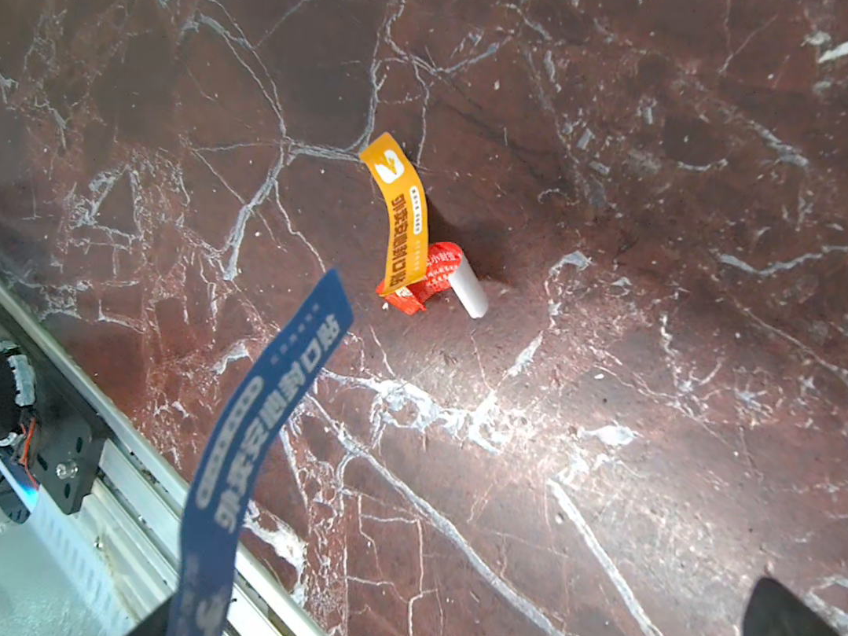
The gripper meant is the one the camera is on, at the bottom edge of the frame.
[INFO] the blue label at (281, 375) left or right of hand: Left.
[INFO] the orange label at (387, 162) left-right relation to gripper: Left.
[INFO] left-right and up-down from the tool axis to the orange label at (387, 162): Left by 4.2 centimetres, up by 3.4 centimetres.
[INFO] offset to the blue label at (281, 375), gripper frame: Left by 3.6 centimetres, up by 3.4 centimetres, forward by 1.8 centimetres.
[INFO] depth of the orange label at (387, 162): 24.0 centimetres.
